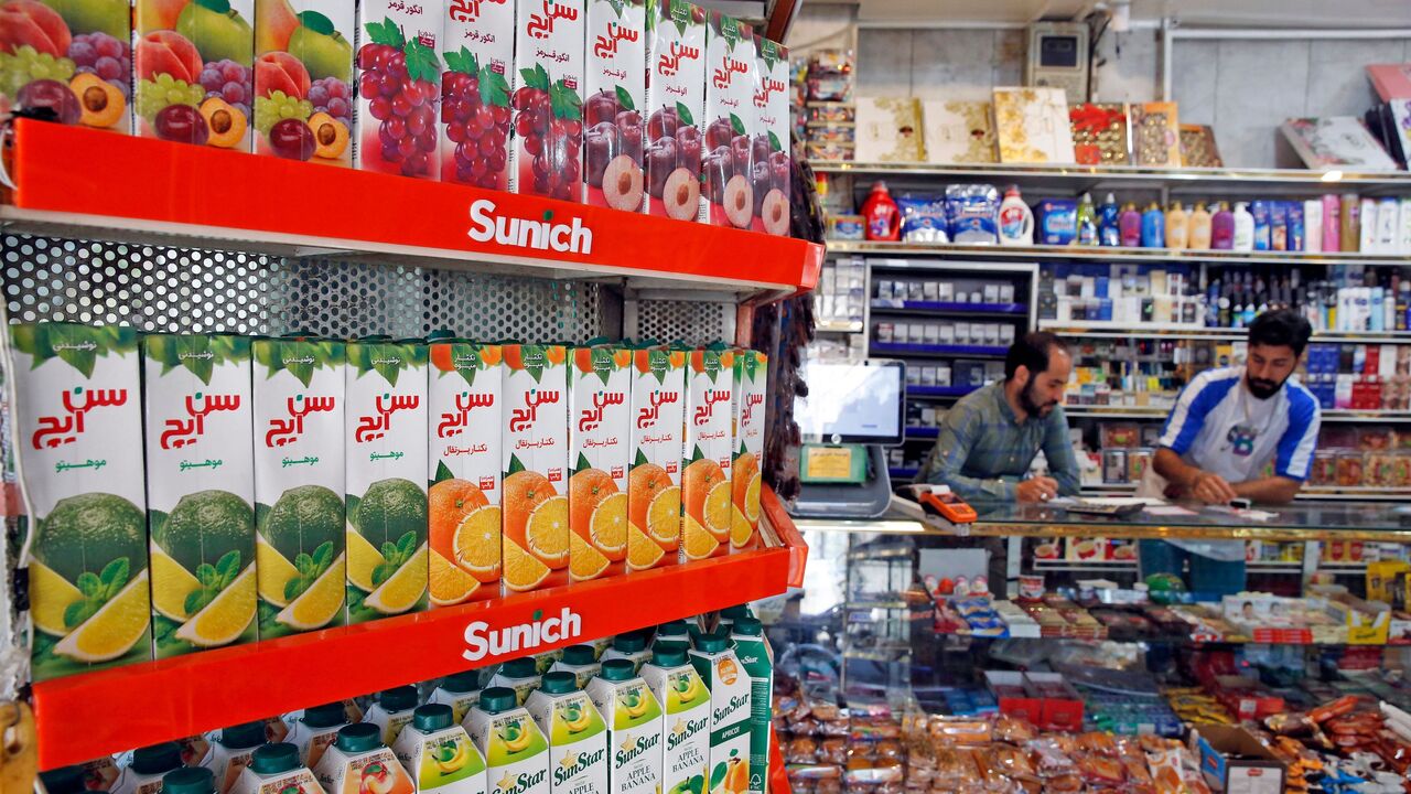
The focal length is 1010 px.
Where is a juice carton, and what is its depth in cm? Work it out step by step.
Position in the image: (81, 496)
Endpoints: (72, 326), (92, 668)
Span in the image = sqrt((92 - 72)^2 + (668 - 326)^2) = 343 px
Real span: about 19.7 cm
Depth = focal length * real span / span in the image = 1010 * 19.7 / 343 = 58.0 cm
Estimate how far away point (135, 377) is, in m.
0.598
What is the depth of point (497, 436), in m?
0.751
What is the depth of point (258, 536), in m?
0.648
